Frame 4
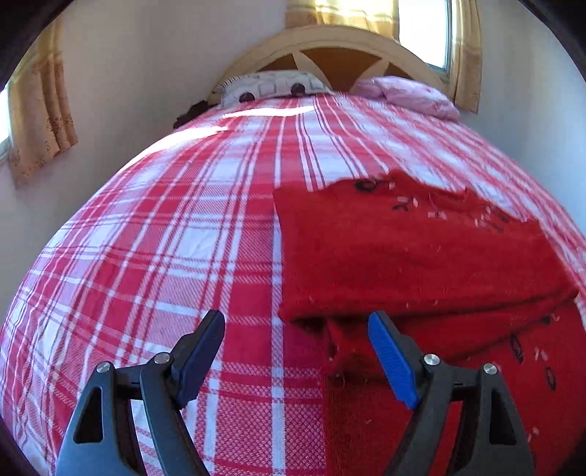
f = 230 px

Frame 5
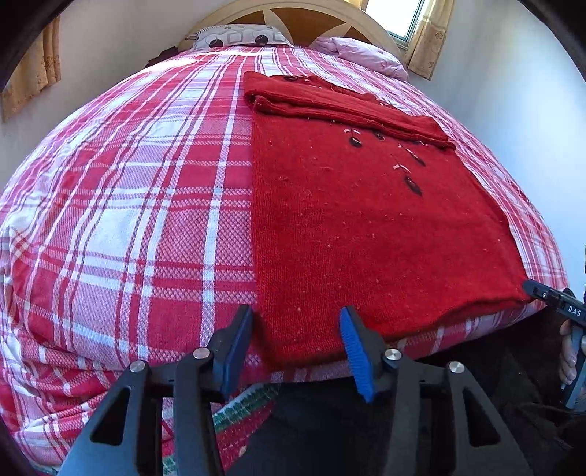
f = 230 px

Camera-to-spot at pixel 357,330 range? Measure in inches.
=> around 3.6 inches
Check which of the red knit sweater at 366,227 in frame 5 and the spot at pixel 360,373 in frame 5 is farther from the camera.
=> the red knit sweater at 366,227 in frame 5
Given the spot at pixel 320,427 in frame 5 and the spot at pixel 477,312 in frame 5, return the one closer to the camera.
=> the spot at pixel 320,427 in frame 5
